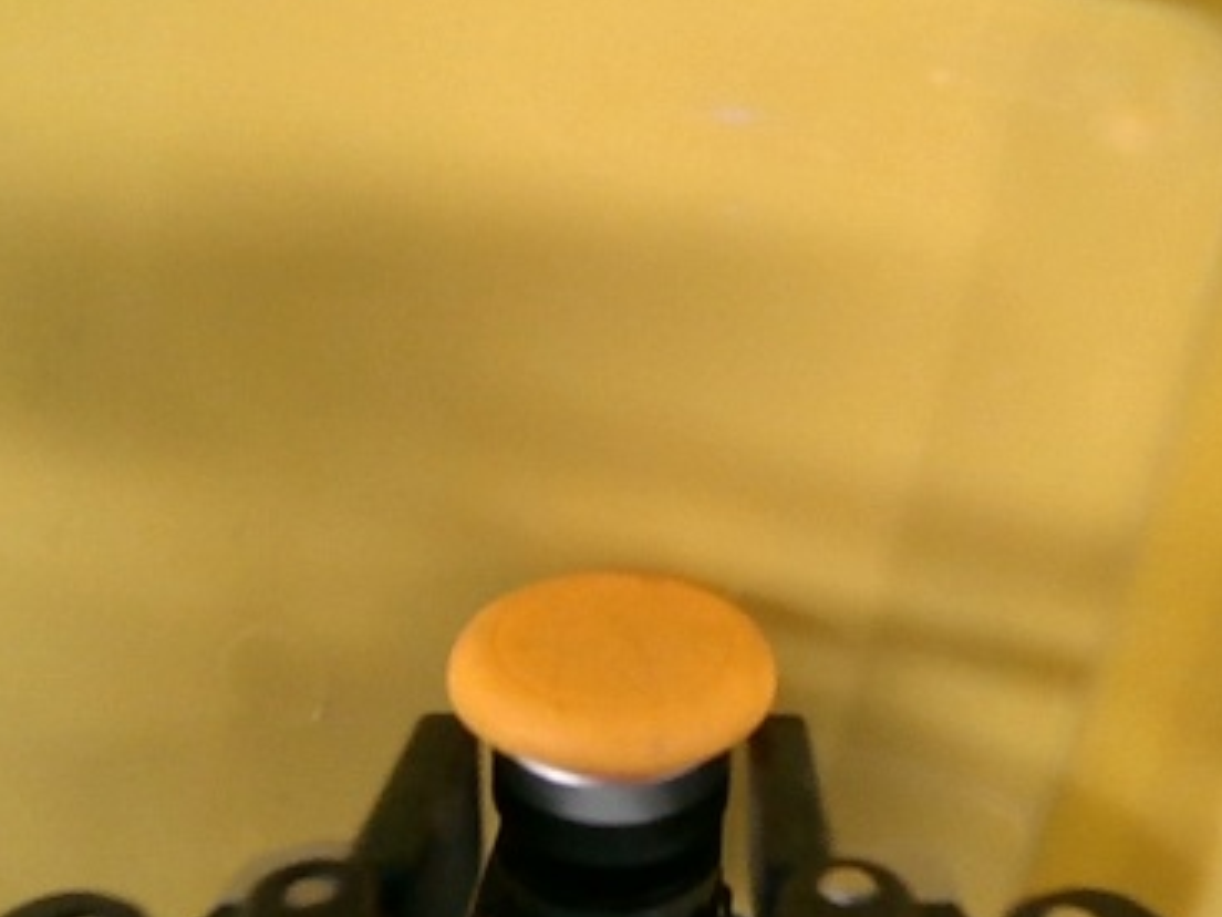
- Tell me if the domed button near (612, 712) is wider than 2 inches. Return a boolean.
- False
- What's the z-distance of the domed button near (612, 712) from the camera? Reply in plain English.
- The distance between the lens and the domed button near (612, 712) is 5.5 inches.
